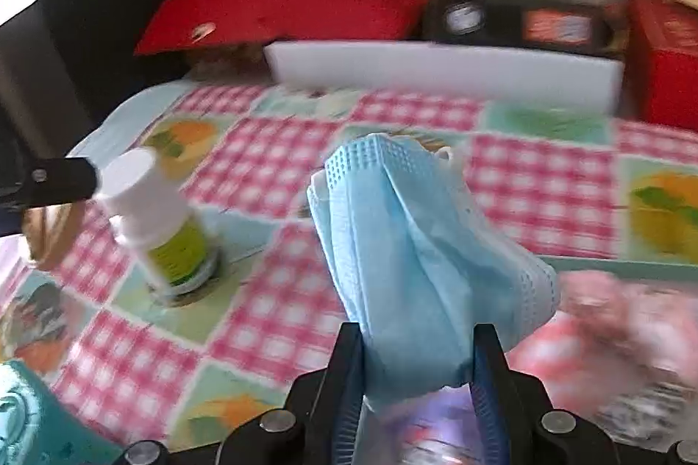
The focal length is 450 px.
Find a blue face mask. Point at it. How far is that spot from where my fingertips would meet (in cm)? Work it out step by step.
Where the fingertips would meet: pixel (415, 342), depth ~ 12.9 cm
Blue face mask: pixel (422, 268), depth ~ 12.5 cm
Forward = object depth - fingertip depth = 12.5 - 12.9 = -0.4 cm
Right of the fingertips ~ 0.2 cm
Down from the fingertips ~ -2.2 cm
Straight-line distance = sqrt(forward**2 + right**2 + down**2) = sqrt((-0.4)**2 + 0.2**2 + (-2.2)**2) = 2.2 cm
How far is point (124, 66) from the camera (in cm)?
65.2
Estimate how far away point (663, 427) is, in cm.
15.4
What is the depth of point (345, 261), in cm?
12.8
